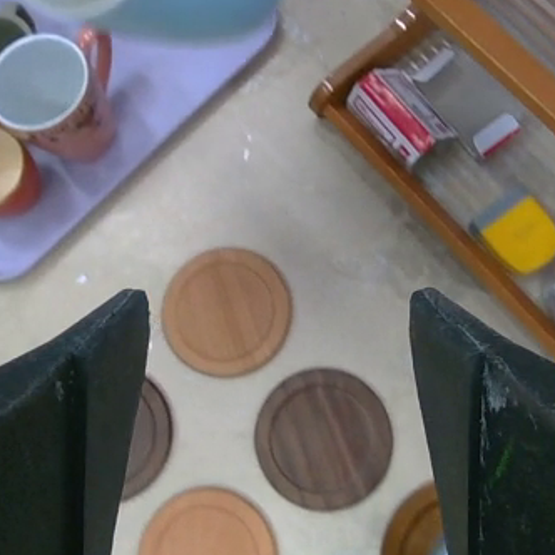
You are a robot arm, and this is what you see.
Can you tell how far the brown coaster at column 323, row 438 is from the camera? 43.2 cm or so.
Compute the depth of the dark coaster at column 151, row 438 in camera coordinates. I'd say 43.9 cm.
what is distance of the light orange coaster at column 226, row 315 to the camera The depth is 45.9 cm.
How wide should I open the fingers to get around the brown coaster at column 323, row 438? 8.9 cm, roughly.
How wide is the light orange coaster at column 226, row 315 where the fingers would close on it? About 9.0 cm across.
